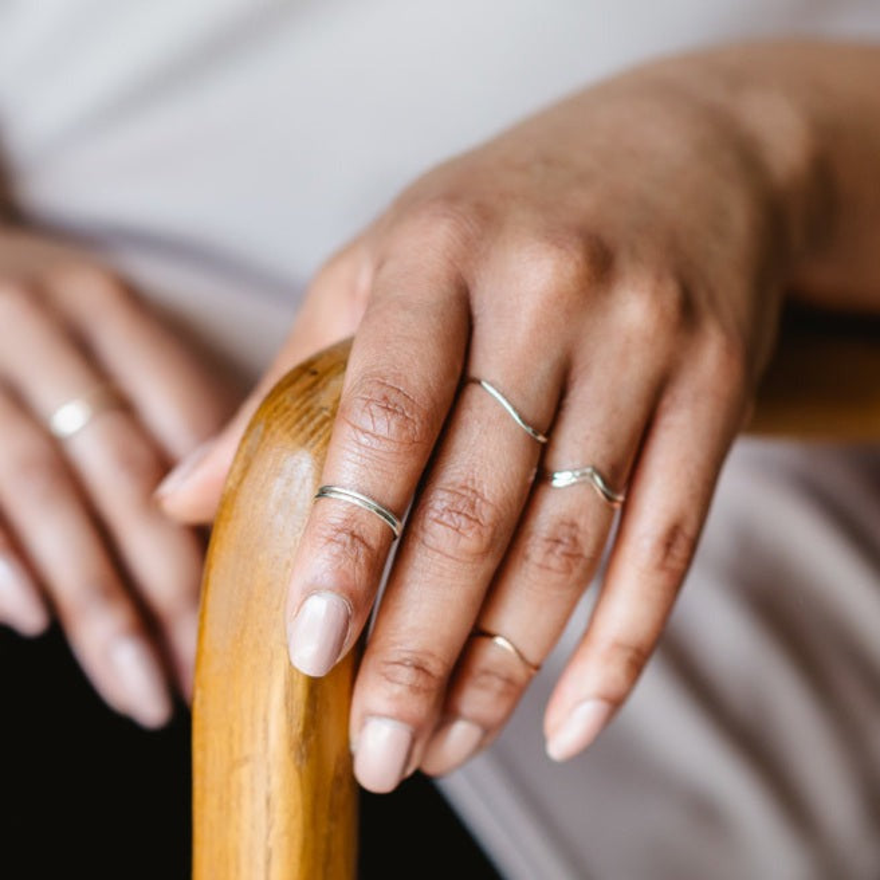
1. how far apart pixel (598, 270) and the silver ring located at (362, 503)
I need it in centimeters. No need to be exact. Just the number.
9
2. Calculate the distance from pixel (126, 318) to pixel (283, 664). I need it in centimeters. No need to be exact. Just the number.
16
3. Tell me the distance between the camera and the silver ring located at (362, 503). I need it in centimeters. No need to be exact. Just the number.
34
